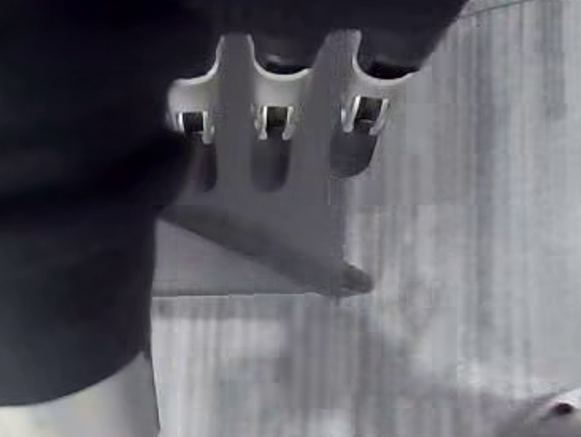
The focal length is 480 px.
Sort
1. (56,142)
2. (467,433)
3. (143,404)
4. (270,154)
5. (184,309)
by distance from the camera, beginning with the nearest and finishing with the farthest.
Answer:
(56,142) < (143,404) < (270,154) < (467,433) < (184,309)

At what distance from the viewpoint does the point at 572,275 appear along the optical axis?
0.600m

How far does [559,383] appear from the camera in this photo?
0.570m

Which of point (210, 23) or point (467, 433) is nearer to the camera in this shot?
point (210, 23)

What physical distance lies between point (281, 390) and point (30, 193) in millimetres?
673

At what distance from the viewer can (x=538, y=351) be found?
1.925 ft

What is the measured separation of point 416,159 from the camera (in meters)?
0.707

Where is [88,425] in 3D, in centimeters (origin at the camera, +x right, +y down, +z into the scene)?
(-3.4, 3.4, 7.2)

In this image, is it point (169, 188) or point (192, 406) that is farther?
point (192, 406)

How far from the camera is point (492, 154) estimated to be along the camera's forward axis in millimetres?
672

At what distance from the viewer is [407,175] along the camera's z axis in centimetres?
70.6

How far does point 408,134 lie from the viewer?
28.45 inches

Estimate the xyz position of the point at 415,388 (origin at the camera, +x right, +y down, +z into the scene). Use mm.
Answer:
(158, 216, 617)

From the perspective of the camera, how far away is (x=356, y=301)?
0.677 metres

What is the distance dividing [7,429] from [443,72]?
2.429 feet

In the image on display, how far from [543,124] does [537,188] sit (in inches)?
3.11

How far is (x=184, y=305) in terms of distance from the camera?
2.543 feet

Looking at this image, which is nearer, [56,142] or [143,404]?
[56,142]

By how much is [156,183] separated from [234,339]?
69.1cm

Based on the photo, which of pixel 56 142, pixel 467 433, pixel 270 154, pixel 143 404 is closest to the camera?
pixel 56 142

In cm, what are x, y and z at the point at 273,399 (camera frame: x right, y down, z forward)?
(-2.3, 26.3, 67.6)

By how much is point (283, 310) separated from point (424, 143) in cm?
29.8

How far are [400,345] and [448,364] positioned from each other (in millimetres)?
60
